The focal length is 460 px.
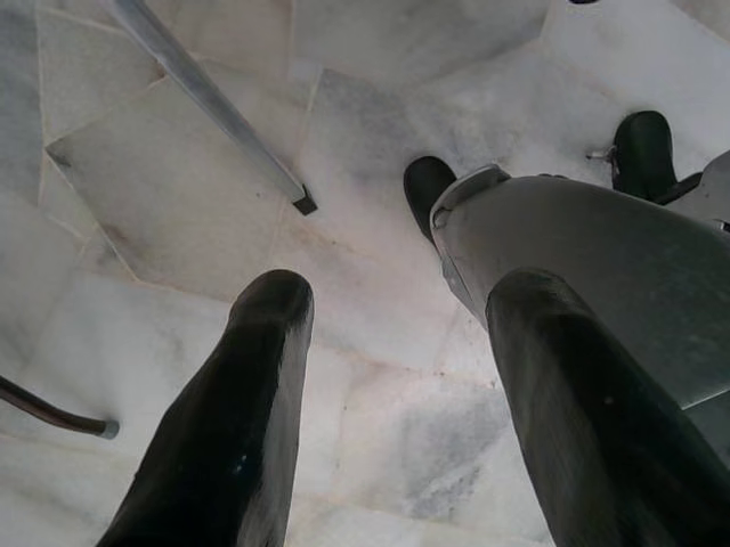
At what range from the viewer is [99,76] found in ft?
1.829

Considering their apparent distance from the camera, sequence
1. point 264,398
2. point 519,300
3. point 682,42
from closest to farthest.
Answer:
point 264,398
point 519,300
point 682,42

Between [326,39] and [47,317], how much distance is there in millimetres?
520

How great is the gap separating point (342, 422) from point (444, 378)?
15.5cm

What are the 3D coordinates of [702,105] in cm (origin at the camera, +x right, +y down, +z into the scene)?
(40.4, -20.2, 54.4)

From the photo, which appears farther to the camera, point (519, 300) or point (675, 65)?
point (675, 65)

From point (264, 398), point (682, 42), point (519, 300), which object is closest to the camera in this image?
point (264, 398)

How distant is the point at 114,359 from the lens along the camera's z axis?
0.633 metres

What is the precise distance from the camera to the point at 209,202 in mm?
586

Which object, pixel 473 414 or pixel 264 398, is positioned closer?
pixel 264 398

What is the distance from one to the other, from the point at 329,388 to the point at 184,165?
0.349 metres

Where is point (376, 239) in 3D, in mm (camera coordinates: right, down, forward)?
(16, -44, 590)

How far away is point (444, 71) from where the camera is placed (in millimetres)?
545

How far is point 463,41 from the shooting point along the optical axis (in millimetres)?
538

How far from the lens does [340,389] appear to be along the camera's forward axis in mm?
635

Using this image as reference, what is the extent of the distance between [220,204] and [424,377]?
35.4 cm

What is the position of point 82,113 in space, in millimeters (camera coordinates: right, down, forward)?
(-350, -201, 567)

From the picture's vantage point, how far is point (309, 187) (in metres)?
0.577

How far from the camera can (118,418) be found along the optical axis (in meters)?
0.651

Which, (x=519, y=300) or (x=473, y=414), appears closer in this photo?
(x=519, y=300)

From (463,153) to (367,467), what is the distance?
0.455 meters

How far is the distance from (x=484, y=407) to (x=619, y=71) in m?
0.457

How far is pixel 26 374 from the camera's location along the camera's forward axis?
0.638 metres
